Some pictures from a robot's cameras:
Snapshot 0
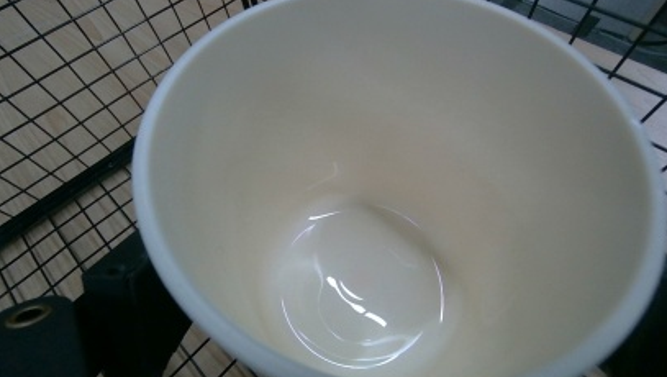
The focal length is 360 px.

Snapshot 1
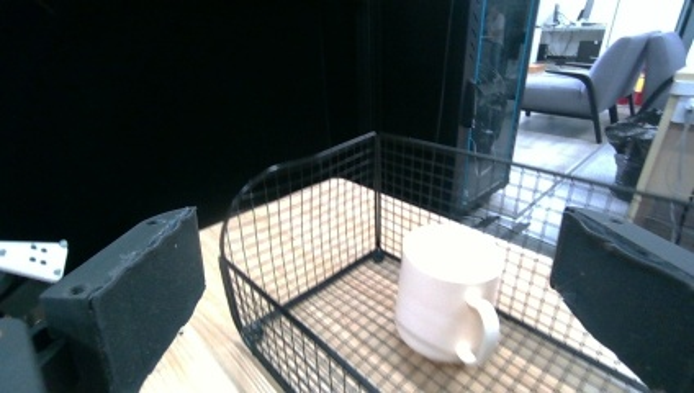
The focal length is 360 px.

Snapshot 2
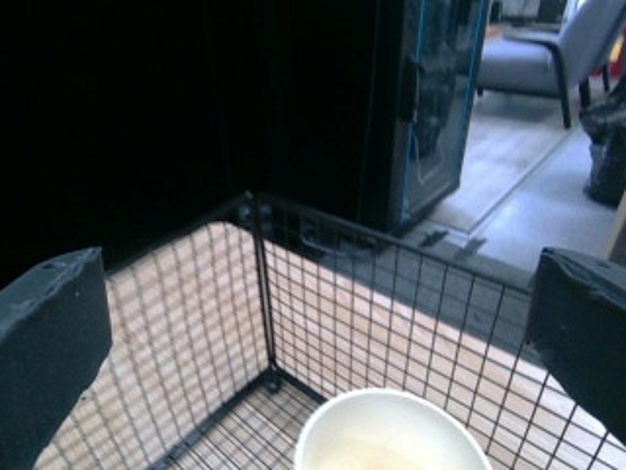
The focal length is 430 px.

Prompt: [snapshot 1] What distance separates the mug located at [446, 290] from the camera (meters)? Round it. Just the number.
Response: 0.26

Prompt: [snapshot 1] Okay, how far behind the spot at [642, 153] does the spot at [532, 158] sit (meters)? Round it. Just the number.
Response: 0.73

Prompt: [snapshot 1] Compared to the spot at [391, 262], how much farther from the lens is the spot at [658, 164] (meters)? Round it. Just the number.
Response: 0.78

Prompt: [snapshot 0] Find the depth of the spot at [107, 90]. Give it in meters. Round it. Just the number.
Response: 0.22

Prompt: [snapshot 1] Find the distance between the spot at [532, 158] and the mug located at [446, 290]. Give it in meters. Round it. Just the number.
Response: 2.59

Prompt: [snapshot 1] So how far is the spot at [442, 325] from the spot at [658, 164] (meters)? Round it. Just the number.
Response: 1.40

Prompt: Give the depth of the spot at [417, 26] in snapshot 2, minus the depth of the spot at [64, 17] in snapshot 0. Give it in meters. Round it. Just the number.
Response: 0.98

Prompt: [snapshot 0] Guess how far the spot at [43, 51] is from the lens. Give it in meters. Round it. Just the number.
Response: 0.25

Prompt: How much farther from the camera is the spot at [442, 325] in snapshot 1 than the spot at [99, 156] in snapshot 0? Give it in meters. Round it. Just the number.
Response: 0.08

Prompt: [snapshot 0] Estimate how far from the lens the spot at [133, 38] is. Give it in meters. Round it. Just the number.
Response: 0.25

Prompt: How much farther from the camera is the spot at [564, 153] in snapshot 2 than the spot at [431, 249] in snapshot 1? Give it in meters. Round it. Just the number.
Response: 2.13

